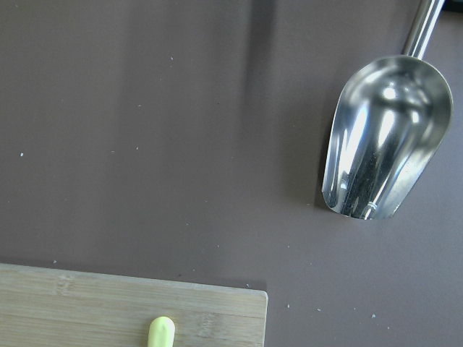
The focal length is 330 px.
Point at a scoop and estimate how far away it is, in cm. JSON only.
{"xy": [384, 137], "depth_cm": 30.5}
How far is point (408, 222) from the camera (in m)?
0.322
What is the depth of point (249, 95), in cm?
33.1
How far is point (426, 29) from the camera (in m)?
0.310
